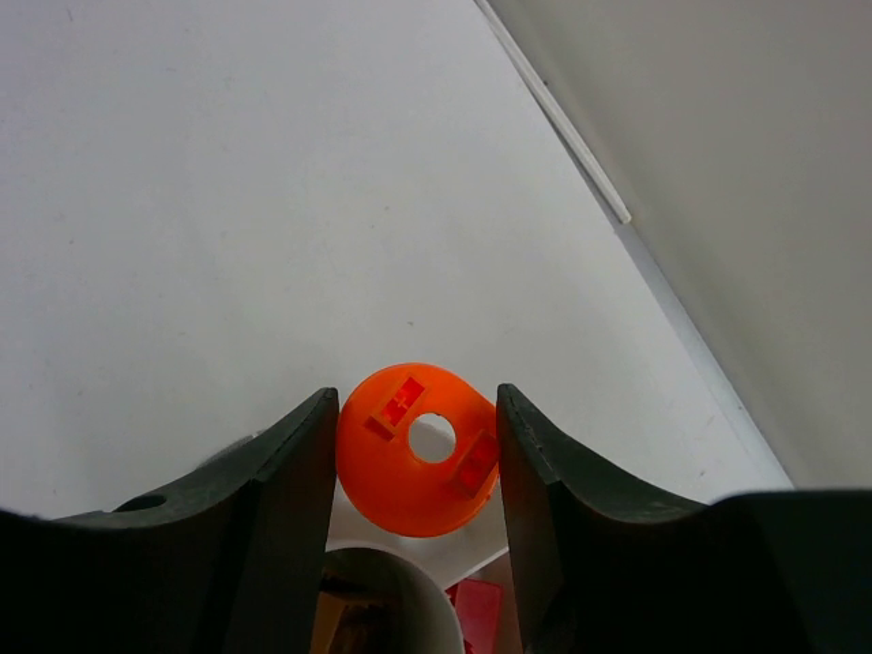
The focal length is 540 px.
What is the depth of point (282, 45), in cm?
35.2
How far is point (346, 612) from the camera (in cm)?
17.2
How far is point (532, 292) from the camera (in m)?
0.33
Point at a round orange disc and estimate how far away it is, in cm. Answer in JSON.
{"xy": [410, 496], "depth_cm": 12.9}
